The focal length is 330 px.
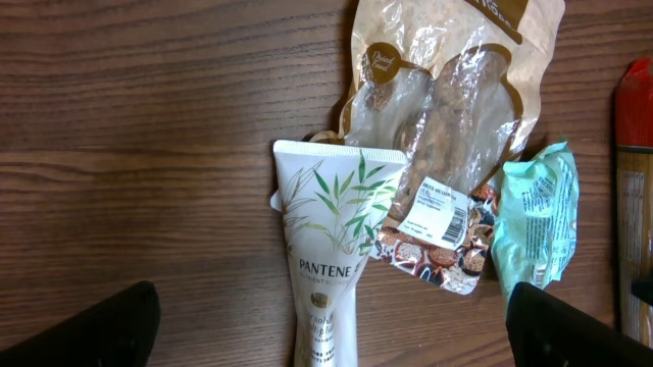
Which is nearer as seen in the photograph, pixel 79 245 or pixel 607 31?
pixel 79 245

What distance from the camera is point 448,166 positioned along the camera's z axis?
0.721 feet

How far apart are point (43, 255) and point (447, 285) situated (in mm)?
258

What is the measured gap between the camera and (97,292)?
205 millimetres

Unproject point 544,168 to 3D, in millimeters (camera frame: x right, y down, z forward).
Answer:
(151, -10, 231)

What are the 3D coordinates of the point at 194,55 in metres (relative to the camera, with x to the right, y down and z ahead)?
(-0.079, -0.076, 0.195)

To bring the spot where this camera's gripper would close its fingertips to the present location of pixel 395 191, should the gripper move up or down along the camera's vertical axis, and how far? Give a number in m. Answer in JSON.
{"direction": "up", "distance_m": 0.029}

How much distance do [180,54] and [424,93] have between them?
149 mm

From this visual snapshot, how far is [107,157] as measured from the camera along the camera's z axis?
193 mm

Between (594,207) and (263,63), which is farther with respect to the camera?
(594,207)

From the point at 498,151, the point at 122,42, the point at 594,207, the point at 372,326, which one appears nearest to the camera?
the point at 122,42

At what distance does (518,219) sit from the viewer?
24.2cm

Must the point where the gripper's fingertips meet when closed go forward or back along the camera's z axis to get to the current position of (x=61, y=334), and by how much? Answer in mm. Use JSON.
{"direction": "back", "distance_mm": 30}

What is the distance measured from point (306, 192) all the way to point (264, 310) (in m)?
0.10

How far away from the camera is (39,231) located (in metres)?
0.19

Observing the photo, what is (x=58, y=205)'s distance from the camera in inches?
7.54

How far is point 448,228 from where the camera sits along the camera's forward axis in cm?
22.1

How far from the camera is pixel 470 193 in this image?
0.23 meters

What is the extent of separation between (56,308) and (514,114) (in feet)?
1.06

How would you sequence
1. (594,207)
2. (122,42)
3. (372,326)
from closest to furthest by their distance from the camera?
(122,42), (372,326), (594,207)

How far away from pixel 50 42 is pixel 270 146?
0.13m

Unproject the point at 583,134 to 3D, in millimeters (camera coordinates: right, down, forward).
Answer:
(212, -41, 273)

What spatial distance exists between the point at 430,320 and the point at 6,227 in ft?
0.96

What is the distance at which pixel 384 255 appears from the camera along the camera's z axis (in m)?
0.22

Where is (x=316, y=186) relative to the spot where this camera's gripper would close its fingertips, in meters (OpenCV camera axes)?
(-0.006, -0.032, 0.102)

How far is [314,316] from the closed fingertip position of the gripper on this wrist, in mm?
117
